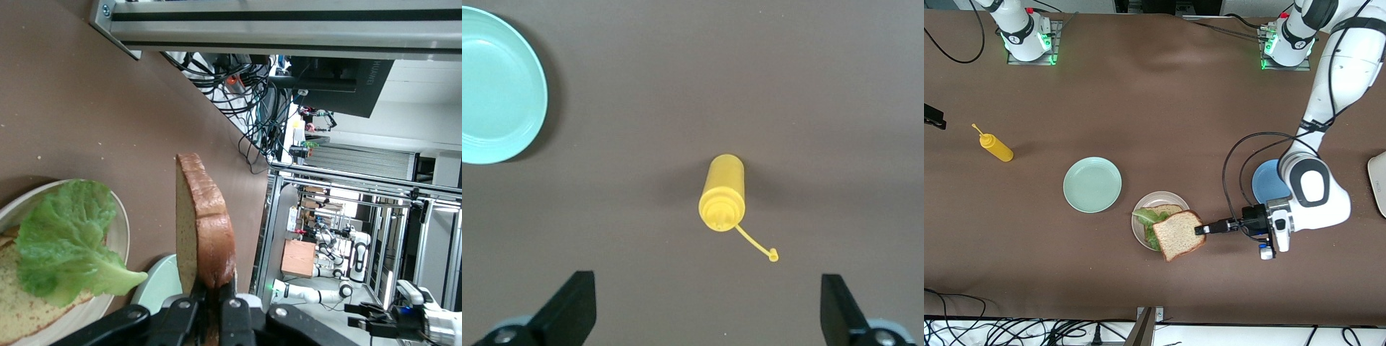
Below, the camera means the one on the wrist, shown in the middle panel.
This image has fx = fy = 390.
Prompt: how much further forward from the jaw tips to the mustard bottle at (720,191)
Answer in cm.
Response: It's 22.3 cm.

